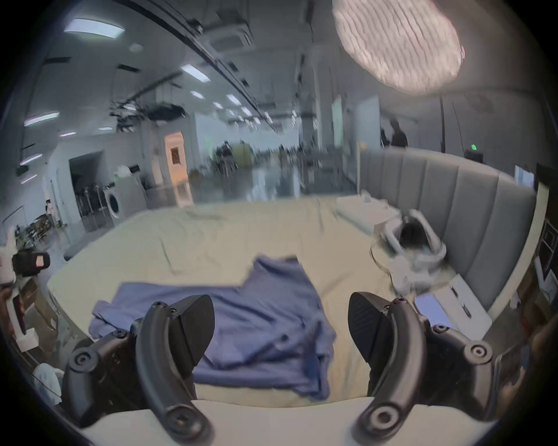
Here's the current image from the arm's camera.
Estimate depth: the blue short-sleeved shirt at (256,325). 0.319 m
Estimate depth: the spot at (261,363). 0.234 m
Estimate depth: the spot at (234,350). 0.257 m
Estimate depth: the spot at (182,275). 0.466 m
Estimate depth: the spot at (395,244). 0.480 m
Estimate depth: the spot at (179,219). 0.931 m
